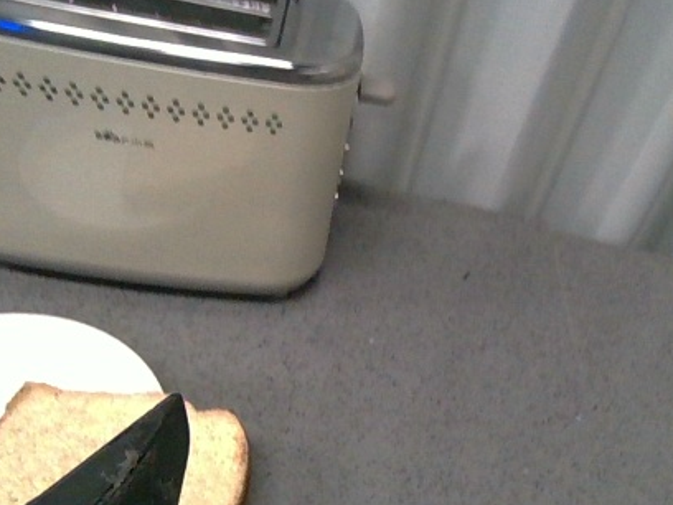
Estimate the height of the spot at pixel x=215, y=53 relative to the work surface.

approximately 18.3 cm

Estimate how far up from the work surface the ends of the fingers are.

approximately 25.2 cm

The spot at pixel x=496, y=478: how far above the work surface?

approximately 0.0 cm

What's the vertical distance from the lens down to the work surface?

approximately 32.8 cm

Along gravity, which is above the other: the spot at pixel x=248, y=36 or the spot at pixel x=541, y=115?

the spot at pixel x=248, y=36

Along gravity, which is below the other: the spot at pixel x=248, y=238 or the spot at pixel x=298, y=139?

the spot at pixel x=248, y=238

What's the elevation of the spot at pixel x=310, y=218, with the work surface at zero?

approximately 7.7 cm

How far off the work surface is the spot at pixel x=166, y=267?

approximately 3.1 cm

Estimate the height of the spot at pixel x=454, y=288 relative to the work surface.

approximately 0.0 cm

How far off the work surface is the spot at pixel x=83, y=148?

approximately 11.4 cm

